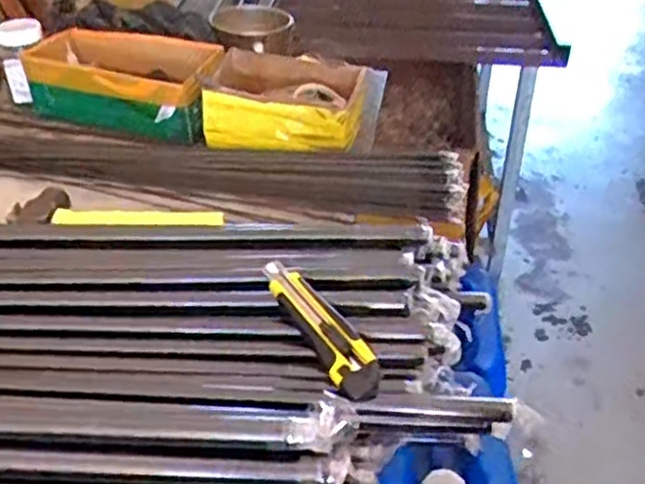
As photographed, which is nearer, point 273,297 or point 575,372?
point 273,297

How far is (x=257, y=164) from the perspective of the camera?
98.1 centimetres

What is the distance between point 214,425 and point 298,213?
0.398 metres

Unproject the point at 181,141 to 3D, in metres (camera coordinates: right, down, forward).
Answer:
(-0.195, -0.138, 1.015)

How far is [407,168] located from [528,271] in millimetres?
1281

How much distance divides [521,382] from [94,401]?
4.624ft

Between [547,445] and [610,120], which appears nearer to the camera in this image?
[547,445]

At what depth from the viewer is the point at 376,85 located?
3.992 ft

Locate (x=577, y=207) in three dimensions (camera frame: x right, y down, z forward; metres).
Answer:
(0.827, -0.112, 2.358)

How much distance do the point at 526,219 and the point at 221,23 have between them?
132.7 cm

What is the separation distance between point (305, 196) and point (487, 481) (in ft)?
1.578

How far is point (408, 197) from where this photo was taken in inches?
36.25

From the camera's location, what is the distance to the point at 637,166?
2470 millimetres

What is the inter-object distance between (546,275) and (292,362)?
1.668m

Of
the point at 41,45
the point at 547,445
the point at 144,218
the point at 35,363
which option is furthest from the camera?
the point at 547,445

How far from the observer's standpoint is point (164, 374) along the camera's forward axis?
61.4 cm

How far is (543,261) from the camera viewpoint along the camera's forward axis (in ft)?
7.101

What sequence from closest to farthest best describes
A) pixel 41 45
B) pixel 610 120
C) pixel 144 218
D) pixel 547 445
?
pixel 144 218, pixel 41 45, pixel 547 445, pixel 610 120

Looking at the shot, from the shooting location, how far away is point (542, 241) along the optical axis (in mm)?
2217

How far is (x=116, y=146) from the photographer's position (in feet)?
3.351

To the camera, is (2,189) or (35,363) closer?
(35,363)

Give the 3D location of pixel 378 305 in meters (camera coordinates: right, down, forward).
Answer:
(0.050, 0.056, 0.647)

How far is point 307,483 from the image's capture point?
0.530 meters
